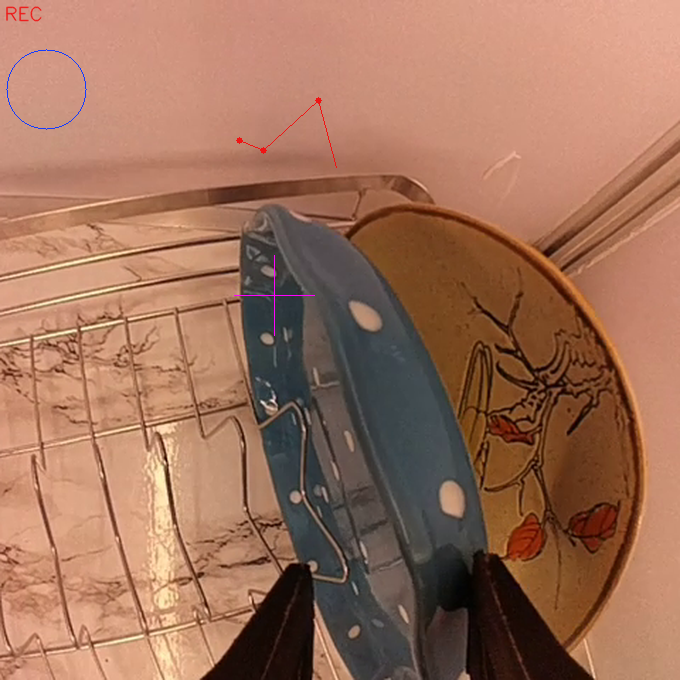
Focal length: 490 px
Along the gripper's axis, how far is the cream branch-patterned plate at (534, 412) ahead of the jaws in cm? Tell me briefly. 7.1 cm or so.
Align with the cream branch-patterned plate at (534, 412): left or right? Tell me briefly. Right, as far as I can tell.
